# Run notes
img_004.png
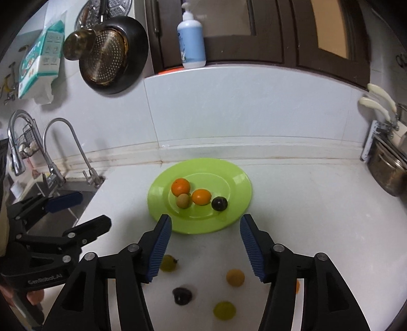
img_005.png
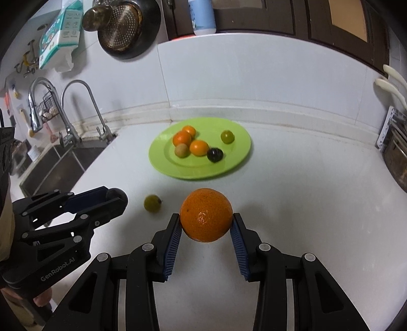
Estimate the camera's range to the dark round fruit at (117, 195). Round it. 6 inches
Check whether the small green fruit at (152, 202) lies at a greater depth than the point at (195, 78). No
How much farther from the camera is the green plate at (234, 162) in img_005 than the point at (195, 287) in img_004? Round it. 4 inches
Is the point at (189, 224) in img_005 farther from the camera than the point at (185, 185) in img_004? No
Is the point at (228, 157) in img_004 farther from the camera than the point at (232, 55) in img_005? Yes
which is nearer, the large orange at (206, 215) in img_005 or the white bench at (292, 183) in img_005 The large orange
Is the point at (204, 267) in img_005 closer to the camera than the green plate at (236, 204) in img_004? Yes
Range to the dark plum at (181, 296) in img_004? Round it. 6 inches
